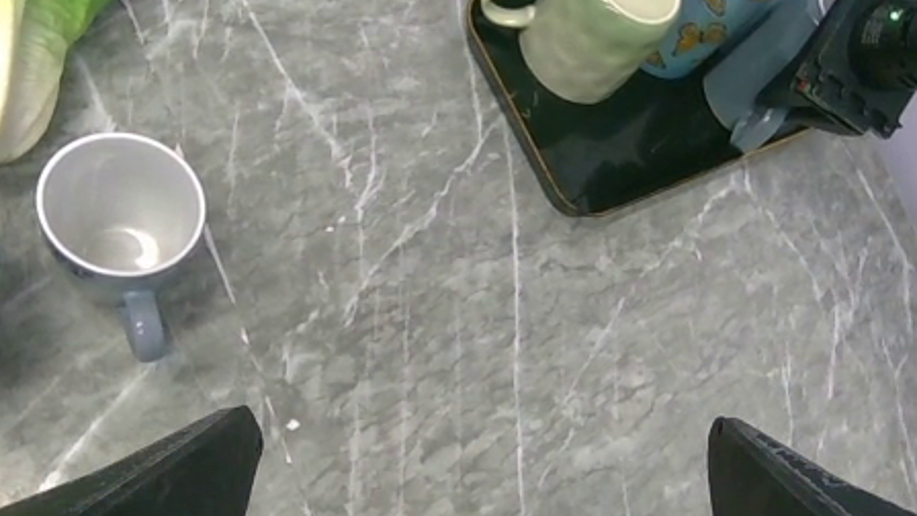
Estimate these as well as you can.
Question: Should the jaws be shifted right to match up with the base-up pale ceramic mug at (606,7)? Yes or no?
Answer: Yes

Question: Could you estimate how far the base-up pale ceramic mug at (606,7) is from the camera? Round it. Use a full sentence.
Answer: From where the picture was taken, the base-up pale ceramic mug at (606,7) is about 0.51m away.

